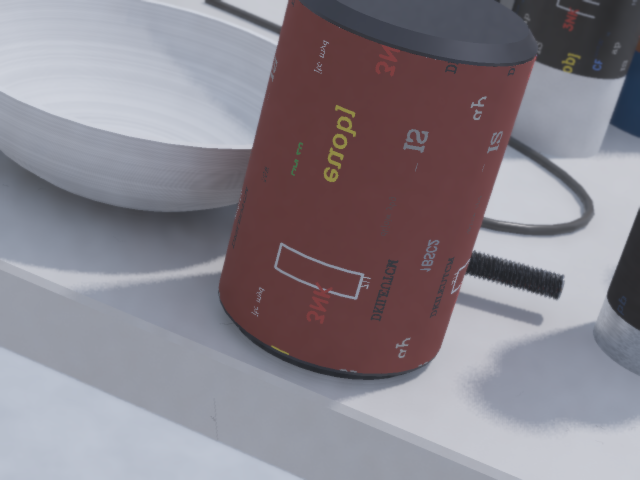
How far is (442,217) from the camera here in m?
0.406

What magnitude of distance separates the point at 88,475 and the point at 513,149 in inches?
43.39

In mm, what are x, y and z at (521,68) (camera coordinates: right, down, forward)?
(57, -48, 397)

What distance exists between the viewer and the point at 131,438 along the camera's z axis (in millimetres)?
1729

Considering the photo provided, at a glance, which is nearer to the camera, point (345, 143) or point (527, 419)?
point (345, 143)

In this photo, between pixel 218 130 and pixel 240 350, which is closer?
pixel 240 350

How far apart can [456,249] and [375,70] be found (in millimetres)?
65

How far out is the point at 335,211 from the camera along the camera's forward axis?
401 mm

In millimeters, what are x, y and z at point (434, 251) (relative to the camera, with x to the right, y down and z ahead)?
(33, 3, 411)

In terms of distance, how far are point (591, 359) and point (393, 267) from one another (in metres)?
0.106

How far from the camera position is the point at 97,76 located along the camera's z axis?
561 millimetres

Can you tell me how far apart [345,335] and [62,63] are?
0.660ft

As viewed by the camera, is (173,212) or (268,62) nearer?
(173,212)

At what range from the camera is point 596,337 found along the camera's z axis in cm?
49.2

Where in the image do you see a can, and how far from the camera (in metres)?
(372, 178), 0.395 metres

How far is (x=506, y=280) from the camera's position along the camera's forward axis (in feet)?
1.622

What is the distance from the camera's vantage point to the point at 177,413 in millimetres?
434

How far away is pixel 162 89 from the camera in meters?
0.567
